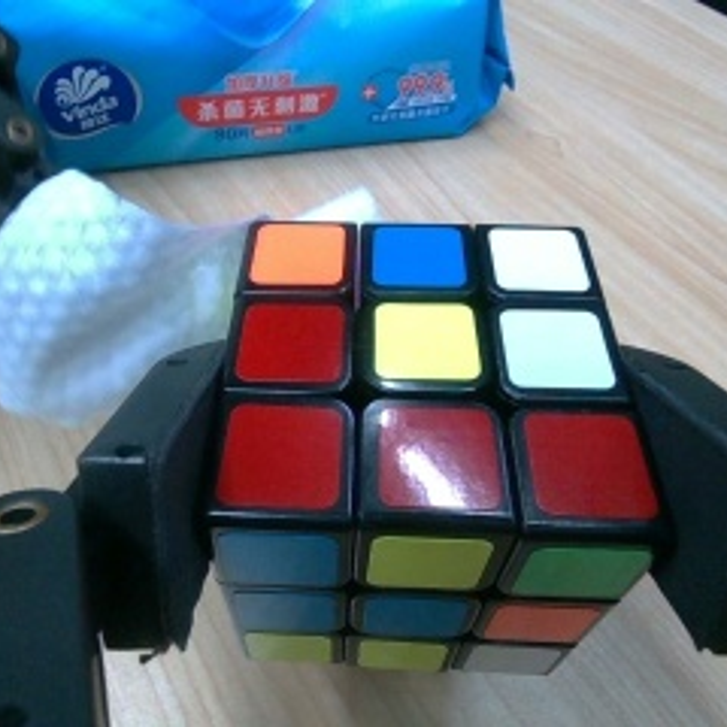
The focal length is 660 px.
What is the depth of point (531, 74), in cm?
33.2
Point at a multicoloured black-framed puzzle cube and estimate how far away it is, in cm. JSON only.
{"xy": [434, 498], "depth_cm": 7.0}
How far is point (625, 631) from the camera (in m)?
0.161
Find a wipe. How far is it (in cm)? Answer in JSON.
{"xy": [104, 283], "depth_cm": 11.3}
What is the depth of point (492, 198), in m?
0.266
